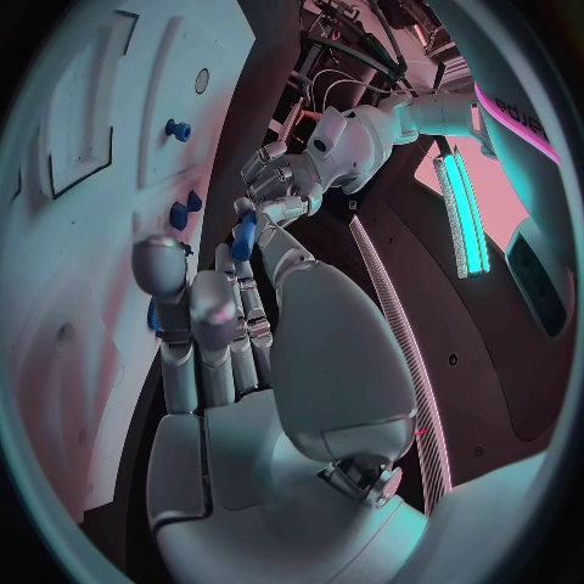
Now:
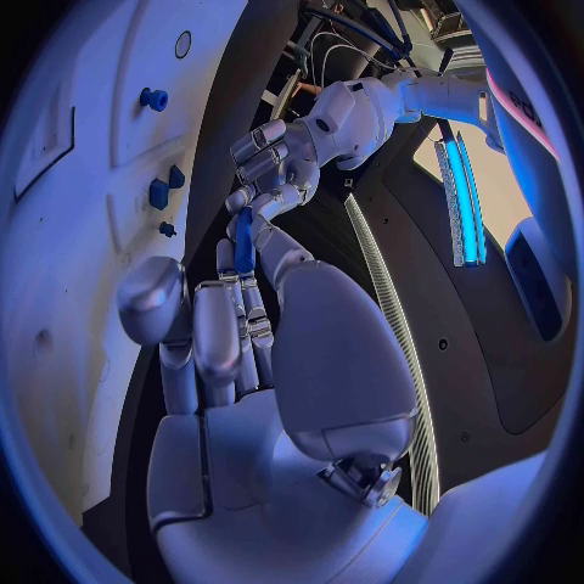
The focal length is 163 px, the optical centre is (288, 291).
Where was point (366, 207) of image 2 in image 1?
[371, 228]
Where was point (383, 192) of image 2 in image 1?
[387, 212]
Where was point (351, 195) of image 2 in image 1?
[355, 217]
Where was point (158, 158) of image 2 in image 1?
[179, 183]
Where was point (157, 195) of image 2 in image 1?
[177, 217]
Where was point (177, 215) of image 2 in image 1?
[193, 237]
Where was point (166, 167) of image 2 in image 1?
[185, 191]
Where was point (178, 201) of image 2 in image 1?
[194, 223]
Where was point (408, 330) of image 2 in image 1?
[416, 347]
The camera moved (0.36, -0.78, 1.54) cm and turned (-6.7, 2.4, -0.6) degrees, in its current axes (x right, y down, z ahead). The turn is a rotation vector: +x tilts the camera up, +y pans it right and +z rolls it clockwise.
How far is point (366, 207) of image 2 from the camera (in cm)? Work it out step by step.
Same point in image 1: (371, 228)
Lens distortion: too large to triangulate
Estimated depth ≈ 237.8 cm
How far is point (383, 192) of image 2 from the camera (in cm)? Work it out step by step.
Same point in image 1: (387, 212)
Lens distortion: too large to triangulate
Estimated depth ≈ 207.0 cm
